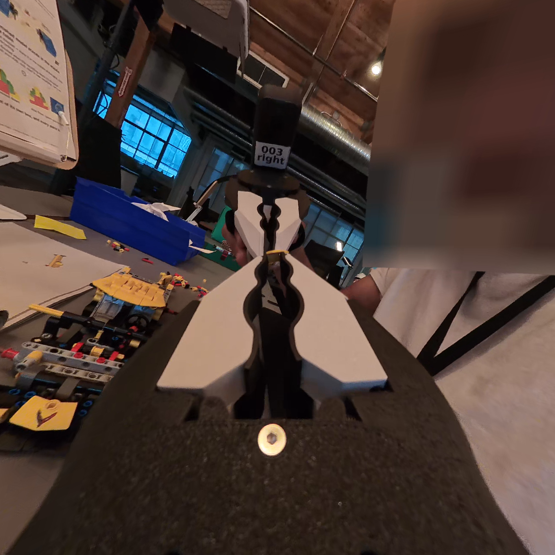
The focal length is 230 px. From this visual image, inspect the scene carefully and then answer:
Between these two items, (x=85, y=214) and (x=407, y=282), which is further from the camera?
(x=85, y=214)

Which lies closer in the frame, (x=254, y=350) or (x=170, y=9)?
(x=254, y=350)

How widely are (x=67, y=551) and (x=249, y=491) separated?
2.9 centimetres

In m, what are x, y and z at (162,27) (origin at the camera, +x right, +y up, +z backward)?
(-1.708, 3.696, -3.444)

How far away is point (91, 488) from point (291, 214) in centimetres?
20.9

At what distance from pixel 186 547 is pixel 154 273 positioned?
528 millimetres

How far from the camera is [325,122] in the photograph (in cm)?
343.1

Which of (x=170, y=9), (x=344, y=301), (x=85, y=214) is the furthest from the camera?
(x=170, y=9)

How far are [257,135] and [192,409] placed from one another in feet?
0.867

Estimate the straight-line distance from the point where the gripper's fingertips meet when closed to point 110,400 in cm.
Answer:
11.2

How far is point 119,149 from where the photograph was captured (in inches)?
59.36

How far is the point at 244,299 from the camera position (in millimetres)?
95

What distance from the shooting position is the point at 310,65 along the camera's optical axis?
342.4 centimetres

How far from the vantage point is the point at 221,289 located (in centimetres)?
10.1

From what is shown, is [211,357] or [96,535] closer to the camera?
[96,535]

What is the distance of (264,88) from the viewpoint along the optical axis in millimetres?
222

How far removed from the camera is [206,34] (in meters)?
0.735

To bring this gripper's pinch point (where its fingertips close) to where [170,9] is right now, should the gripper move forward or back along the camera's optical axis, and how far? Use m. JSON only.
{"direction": "forward", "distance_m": 0.549}

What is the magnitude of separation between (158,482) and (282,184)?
262mm

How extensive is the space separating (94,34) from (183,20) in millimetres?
5721

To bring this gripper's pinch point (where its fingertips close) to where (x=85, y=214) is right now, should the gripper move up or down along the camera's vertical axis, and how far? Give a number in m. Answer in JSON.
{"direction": "up", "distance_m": 0.139}

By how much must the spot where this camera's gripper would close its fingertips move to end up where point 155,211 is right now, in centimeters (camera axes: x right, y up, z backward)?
(-30.2, 14.9, -42.4)

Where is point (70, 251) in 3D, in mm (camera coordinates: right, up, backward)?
(-361, 45, -407)

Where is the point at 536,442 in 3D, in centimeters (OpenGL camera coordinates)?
(20.5, -13.0, -18.4)

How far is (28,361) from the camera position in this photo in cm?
16.5

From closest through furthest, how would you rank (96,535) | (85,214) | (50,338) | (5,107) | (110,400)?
1. (96,535)
2. (110,400)
3. (50,338)
4. (5,107)
5. (85,214)

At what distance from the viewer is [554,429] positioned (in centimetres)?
18.0
